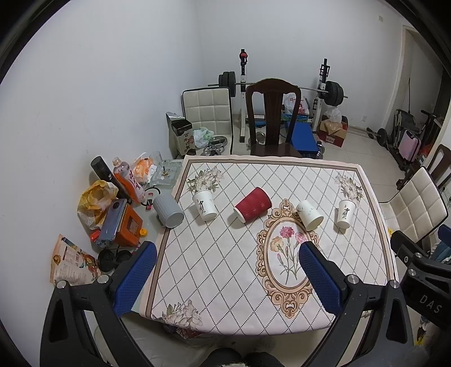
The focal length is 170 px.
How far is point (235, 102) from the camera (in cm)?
213.9
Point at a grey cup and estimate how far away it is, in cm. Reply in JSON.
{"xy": [171, 216], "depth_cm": 52.8}
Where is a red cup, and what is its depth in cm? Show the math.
Position in the image: (257, 201)
Endpoints: (237, 215), (267, 195)
Size in the image = √((267 - 237)² + (215 - 195)²) = 36 px
Physical size ≈ 11.3 cm
Depth = focal length · physical size / size in the image = 170 · 11.3 / 36 = 53.4 cm
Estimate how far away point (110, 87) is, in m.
0.51
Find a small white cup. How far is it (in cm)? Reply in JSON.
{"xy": [346, 207], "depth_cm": 49.8}
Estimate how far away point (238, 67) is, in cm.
176.1
